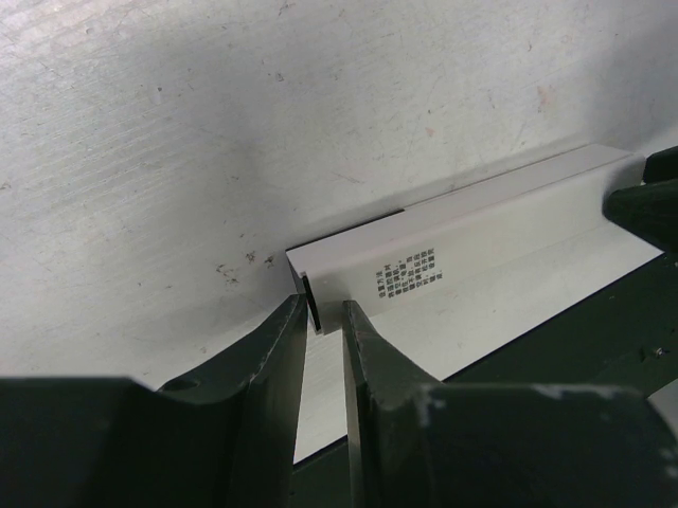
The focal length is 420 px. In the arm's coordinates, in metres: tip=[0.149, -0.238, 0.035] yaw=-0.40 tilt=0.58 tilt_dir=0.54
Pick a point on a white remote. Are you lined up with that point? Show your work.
White remote: pixel (498, 228)
Spot straight below the gripper: (322, 306)
Gap right in the picture: about 0.068 m
Gap up in the picture: about 0.023 m
Picture right, in the arm's axes = (cos(yaw), sin(yaw)) = (cos(-0.40), sin(-0.40)) = (0.921, -0.389)
Picture up, in the arm's axes = (-sin(yaw), cos(yaw)) = (0.389, 0.921)
Move = gap right * picture right + gap up * picture up = 0.068 * (0.921, -0.389) + 0.023 * (0.389, 0.921) = (0.072, -0.005) m
New position = tip + move = (0.149, -0.238) + (0.072, -0.005) = (0.221, -0.243) m
Length of the move = sqrt(0.072^2 + (-0.005)^2) = 0.072 m
Lined up (within 0.02 m)? 0.072 >= 0.02, so no
